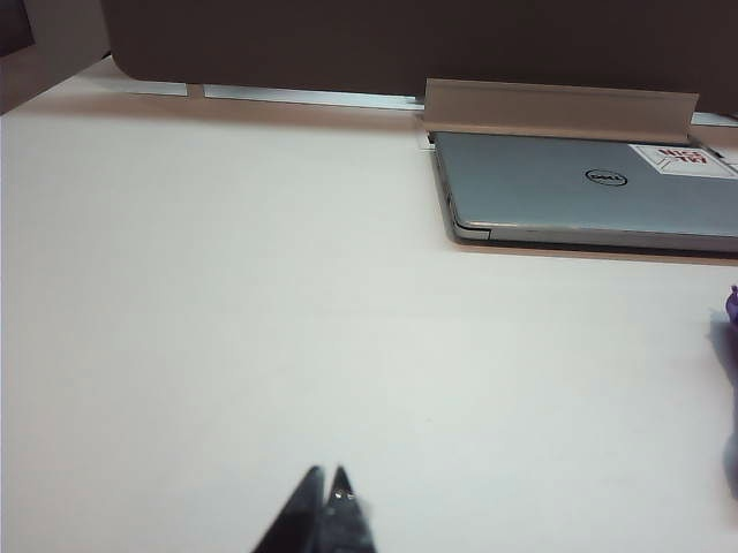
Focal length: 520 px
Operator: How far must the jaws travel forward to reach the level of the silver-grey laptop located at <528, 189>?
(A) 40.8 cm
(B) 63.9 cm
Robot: A
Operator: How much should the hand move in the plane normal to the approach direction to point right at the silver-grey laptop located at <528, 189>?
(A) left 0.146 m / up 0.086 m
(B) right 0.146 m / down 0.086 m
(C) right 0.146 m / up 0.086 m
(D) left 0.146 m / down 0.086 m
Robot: B
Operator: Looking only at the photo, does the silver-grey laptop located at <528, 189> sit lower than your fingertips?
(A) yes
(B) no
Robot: B
